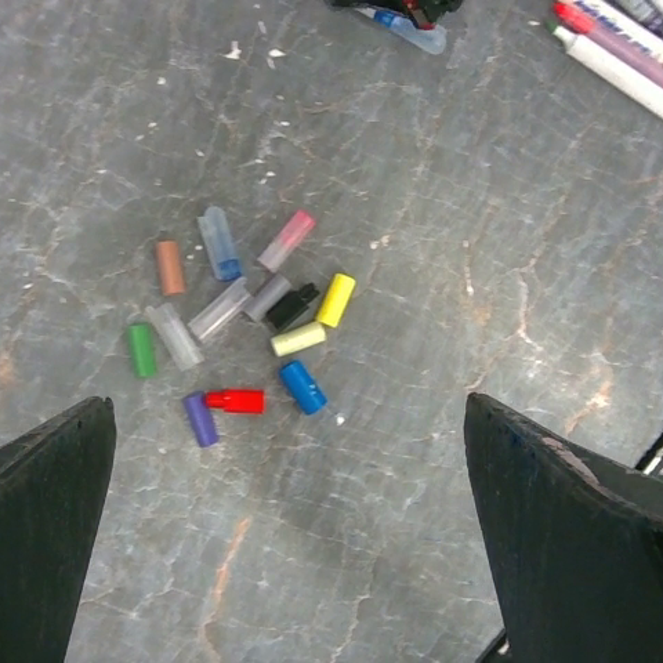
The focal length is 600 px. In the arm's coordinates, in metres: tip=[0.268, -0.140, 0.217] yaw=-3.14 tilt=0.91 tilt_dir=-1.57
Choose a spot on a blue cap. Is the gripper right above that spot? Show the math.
Blue cap: pixel (296, 379)
Going straight down, the gripper lands at: (289, 373)
Offset right in the picture ≈ 0.004 m
Offset up in the picture ≈ -0.003 m
Picture right, in the arm's axes = (cos(yaw), sin(yaw)) = (cos(-3.14), sin(-3.14)) = (-1.000, -0.002)
Picture up, in the arm's axes = (-sin(yaw), cos(yaw)) = (0.002, -1.000)
Move = offset right · picture right + offset up · picture up = 0.004 · (-1.000, -0.002) + (-0.003) · (0.002, -1.000) = (-0.004, 0.003) m
New position = tip + move = (0.268, -0.140) + (-0.004, 0.003) = (0.264, -0.137) m
Length of the move = √((-0.004)² + 0.003²) = 0.005 m
Lined up (within 0.02 m)? 0.005 < 0.02, so yes
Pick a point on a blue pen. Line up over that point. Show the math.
Blue pen: pixel (214, 224)
Going straight down, the gripper lands at: (289, 373)
Offset right in the picture ≈ -0.043 m
Offset up in the picture ≈ 0.087 m
Picture right, in the arm's axes = (cos(yaw), sin(yaw)) = (cos(-3.14), sin(-3.14)) = (-1.000, -0.002)
Picture up, in the arm's axes = (-sin(yaw), cos(yaw)) = (0.002, -1.000)
Move = offset right · picture right + offset up · picture up = -0.043 · (-1.000, -0.002) + 0.087 · (0.002, -1.000) = (0.043, -0.087) m
New position = tip + move = (0.268, -0.140) + (0.043, -0.087) = (0.311, -0.227) m
Length of the move = √(0.043² + (-0.087)²) = 0.097 m
Lined up before moving (within 0.02 m)? 0.097 ≥ 0.02, so no
